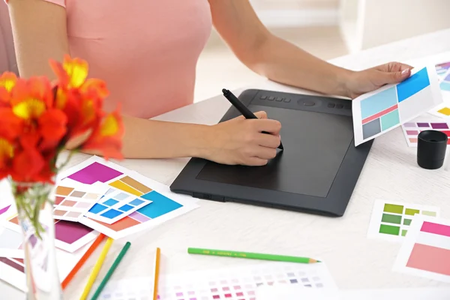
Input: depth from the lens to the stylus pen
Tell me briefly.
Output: Roughly 143 centimetres.
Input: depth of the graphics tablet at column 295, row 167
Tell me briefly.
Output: Roughly 137 centimetres.
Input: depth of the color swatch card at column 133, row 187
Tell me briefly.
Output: Roughly 135 centimetres.
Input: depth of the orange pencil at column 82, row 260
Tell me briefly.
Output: Roughly 120 centimetres.
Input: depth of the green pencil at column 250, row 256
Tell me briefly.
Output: Roughly 120 centimetres.
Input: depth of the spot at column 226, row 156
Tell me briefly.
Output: Roughly 139 centimetres.
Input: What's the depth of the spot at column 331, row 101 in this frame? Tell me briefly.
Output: 159 centimetres or so.
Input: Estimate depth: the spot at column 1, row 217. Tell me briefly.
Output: The depth is 129 centimetres.
